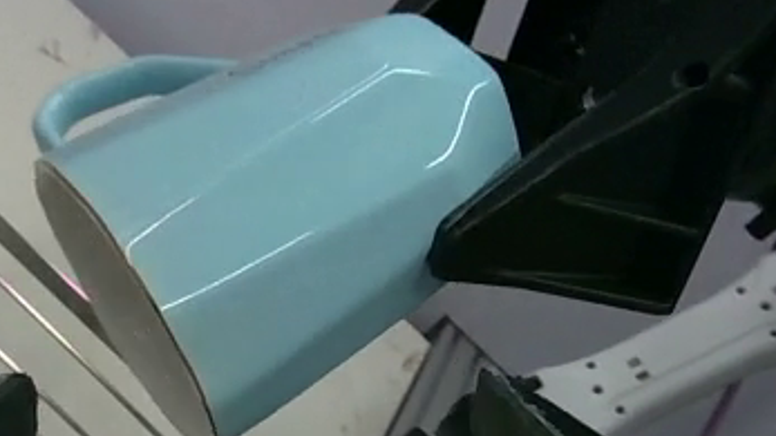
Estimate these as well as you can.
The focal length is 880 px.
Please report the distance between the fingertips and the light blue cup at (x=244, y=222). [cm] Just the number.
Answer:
5.0
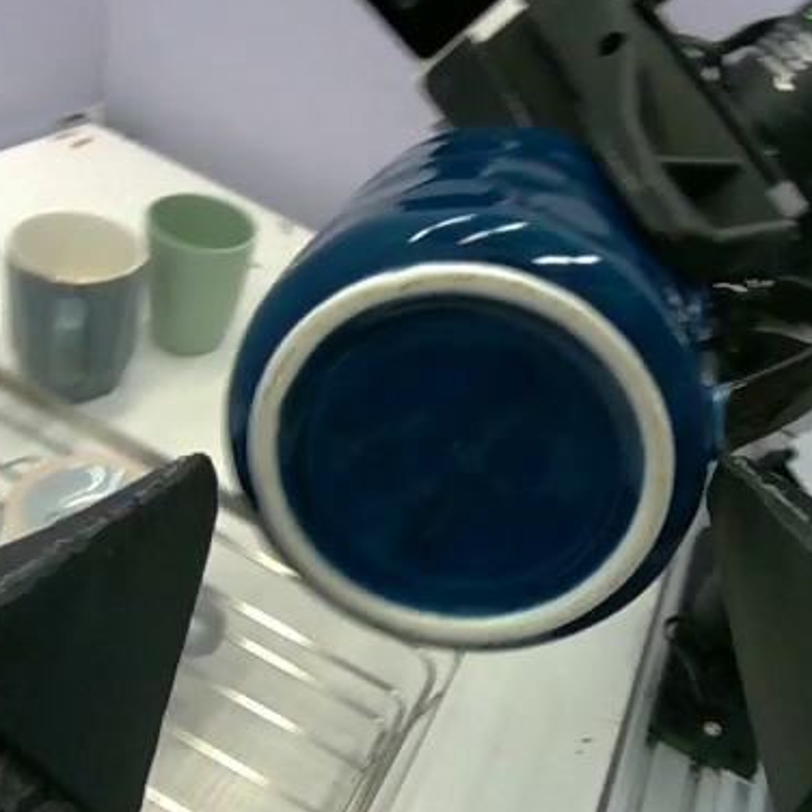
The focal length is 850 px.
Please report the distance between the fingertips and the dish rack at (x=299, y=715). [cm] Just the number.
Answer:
35.7
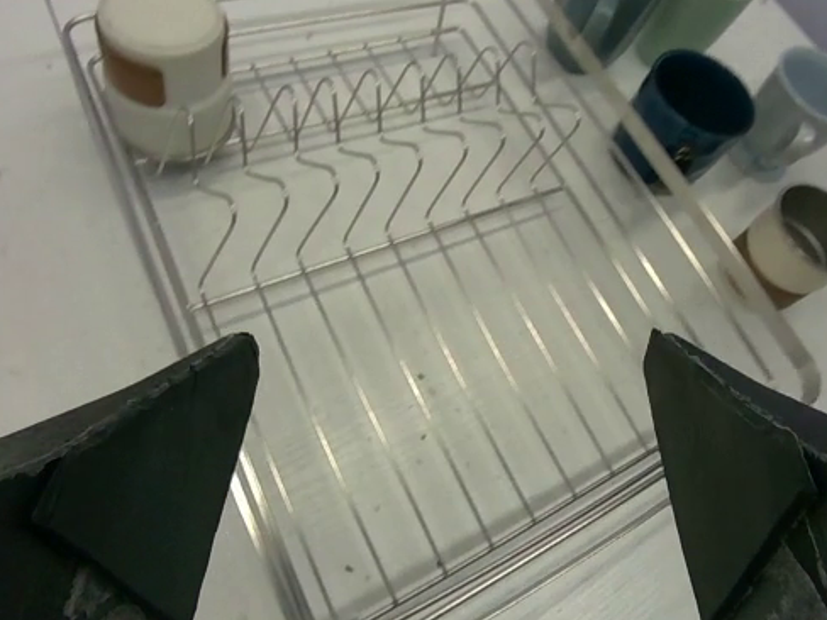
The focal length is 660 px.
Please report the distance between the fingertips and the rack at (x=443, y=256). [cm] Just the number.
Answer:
32.2
